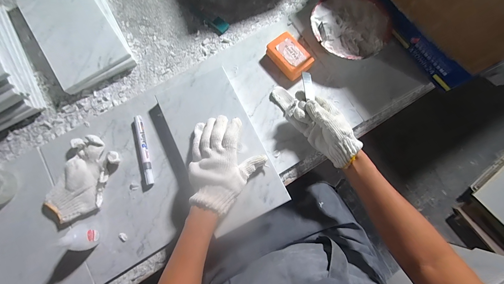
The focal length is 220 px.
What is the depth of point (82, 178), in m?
0.409
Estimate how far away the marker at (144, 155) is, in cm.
44.2
